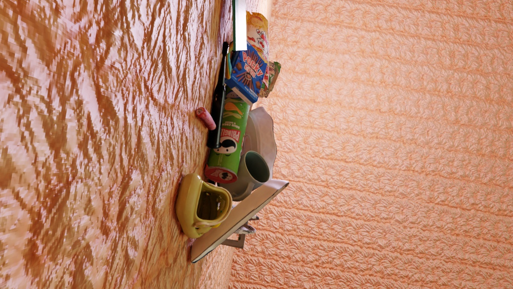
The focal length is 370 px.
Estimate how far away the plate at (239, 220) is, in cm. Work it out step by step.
Edge pixels: (190, 260), (285, 180)
Actual span parallel to the image plane: about 26.7 cm
Span in pixels = sqrt((285 - 190)^2 + (260 - 180)^2) = 124 px
Depth = focal length * actual span / span in pixels = 370 * 26.7 / 124 = 79.7 cm
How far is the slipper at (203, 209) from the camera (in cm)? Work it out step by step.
Edge pixels: (196, 173), (196, 238)
Actual span parallel to the image plane: about 10.9 cm
Span in pixels = 238 - 173 = 65 px
Depth = focal length * actual span / span in pixels = 370 * 10.9 / 65 = 62.0 cm
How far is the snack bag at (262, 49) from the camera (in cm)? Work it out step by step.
Edge pixels: (258, 13), (261, 90)
Actual span parallel to the image plane: about 21.1 cm
Span in pixels = sqrt((261 - 258)^2 + (90 - 13)^2) = 77 px
Depth = focal length * actual span / span in pixels = 370 * 21.1 / 77 = 101.4 cm
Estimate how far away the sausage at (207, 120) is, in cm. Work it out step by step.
Edge pixels: (197, 108), (215, 128)
Actual span parallel to the image plane: about 4.9 cm
Span in pixels = sqrt((215 - 197)^2 + (128 - 108)^2) = 27 px
Depth = focal length * actual span / span in pixels = 370 * 4.9 / 27 = 67.1 cm
